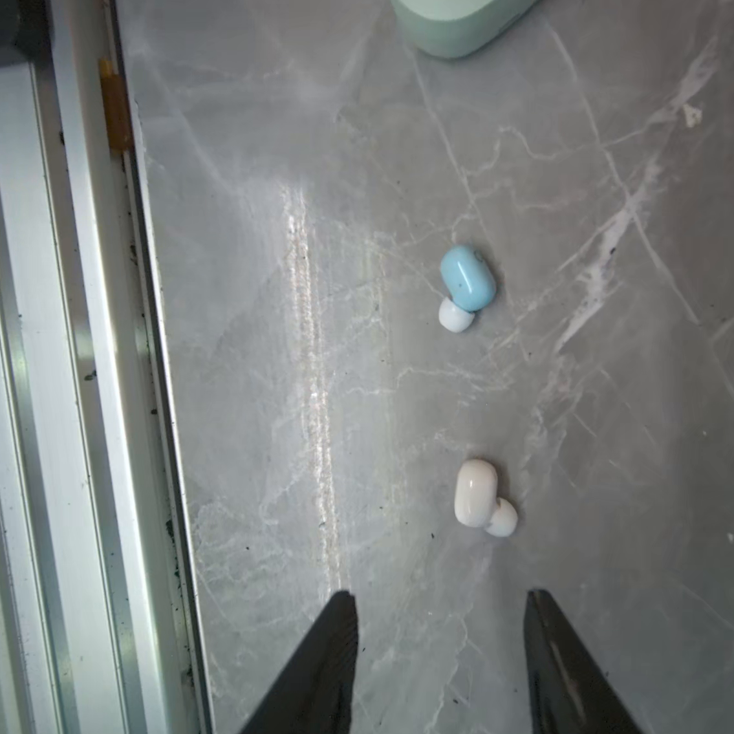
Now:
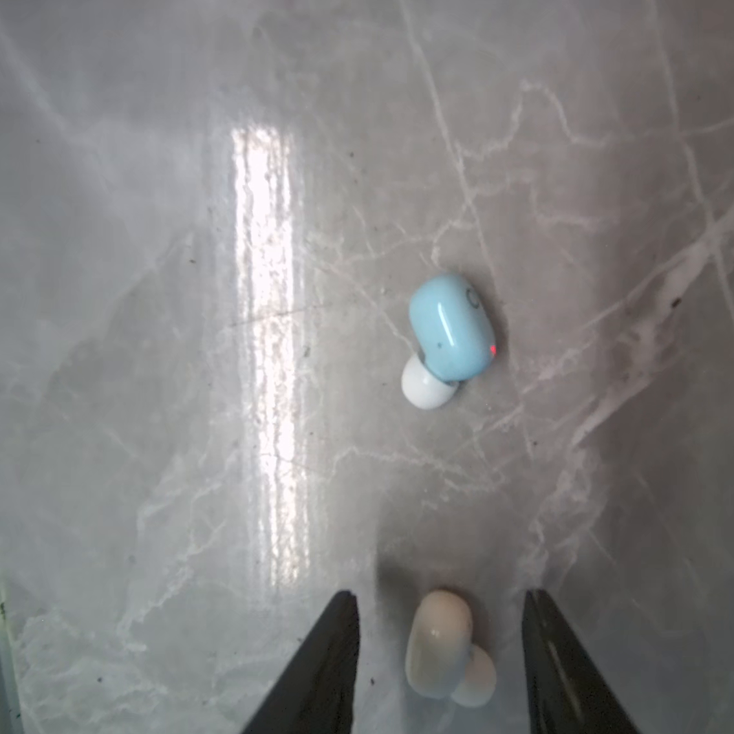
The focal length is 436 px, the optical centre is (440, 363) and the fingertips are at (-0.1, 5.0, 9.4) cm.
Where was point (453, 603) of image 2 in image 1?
[484, 467]
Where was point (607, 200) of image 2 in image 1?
[559, 191]
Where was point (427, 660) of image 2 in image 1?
[468, 503]
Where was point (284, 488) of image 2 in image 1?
[366, 399]
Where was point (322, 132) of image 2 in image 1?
[379, 171]
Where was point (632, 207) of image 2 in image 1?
[576, 193]
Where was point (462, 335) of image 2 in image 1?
[473, 278]
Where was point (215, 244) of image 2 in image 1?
[317, 245]
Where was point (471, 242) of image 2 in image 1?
[476, 226]
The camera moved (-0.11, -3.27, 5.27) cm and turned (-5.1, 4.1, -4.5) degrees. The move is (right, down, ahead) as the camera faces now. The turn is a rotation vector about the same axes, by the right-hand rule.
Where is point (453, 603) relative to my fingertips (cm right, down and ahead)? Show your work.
In image 1: (484, 467)
Lens distortion: small
Corrected for the turn = (484, 467) rotated by (5.1, -4.1, 4.5) degrees = (446, 428)
Parallax in y = 428 − 603 = -175 px
Pixels from centre = 428 − 363 = 65 px
Depth = (focal length × move down − pixels from centre × move ahead) / parallax = (436 × (-3.27) − 65 × 5.27) / (-175) = (-1425.72 − 342.55) / (-175) = -1768.27 / (-175) = 10.1 cm
Right of the camera ≈ 0.3 cm
Down from the camera ≈ 5.2 cm
From the fingertips = (right, down, depth) − fingertips = (0.3, 5.2, 10.1) − (-0.1, 5.0, 9.4) = (0.4, 0.2, 0.7) cm
Between the fingers? maybe
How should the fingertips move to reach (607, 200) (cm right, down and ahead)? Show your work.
In image 1: (559, 191)
Lens distortion: small
Corrected for the turn = (559, 191) rotated by (5.1, -4.1, 4.5) degrees = (545, 157)
Parallax in x = 545 − 607 = -62 px
Pixels from centre = 545 − 440 = 105 px
Depth = (focal length × move right − pixels from centre × move ahead) / parallax = (436 × (-0.11) − 105 × 5.27) / (-62) = (-47.96 − 553.35) / (-62) = -601.31 / (-62) = 9.7 cm
Right of the camera ≈ 3.7 cm
Down from the camera ≈ -3.4 cm
From the fingertips = (right, down, depth) − fingertips = (3.7, -3.4, 9.7) − (-0.1, 5.0, 9.4) = (3.8, -8.4, 0.3) cm
Between the fingers? no
